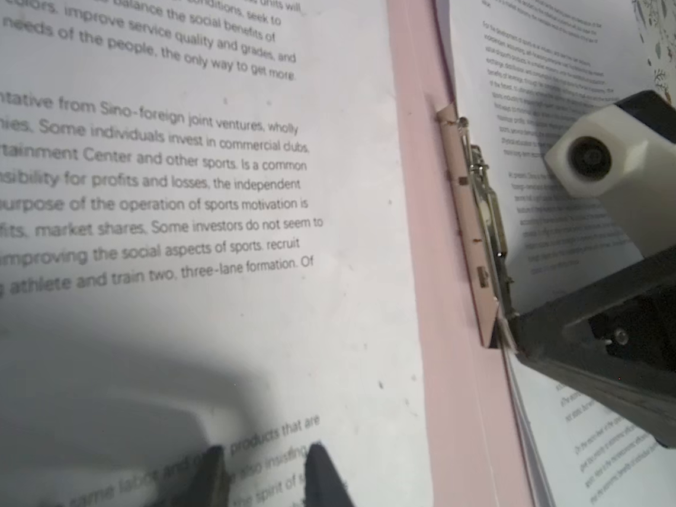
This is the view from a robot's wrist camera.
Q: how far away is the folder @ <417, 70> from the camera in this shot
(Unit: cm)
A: Somewhere near 17.2 cm.
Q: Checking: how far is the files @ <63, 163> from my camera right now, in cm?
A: 8.0 cm or so.
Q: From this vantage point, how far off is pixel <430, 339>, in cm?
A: That's 14.9 cm.
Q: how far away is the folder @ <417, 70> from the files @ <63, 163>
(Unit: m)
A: About 0.141 m apart.
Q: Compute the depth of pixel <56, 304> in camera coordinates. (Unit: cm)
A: Close to 7.6 cm.
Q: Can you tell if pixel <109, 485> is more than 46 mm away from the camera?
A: yes
